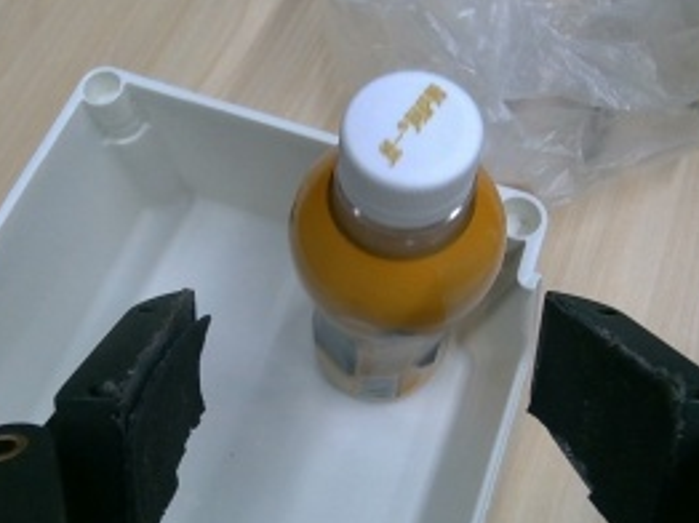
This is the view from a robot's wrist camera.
Q: Suppose the image is a map with north at the bottom. Is the white cap near (414, 118) north of the bottle near (398, 217)?
A: No.
Q: With a gradient filter shading the lower part of the frame, which of the bottle near (398, 217) or the white cap near (414, 118) receives heavier shading?
A: The bottle.
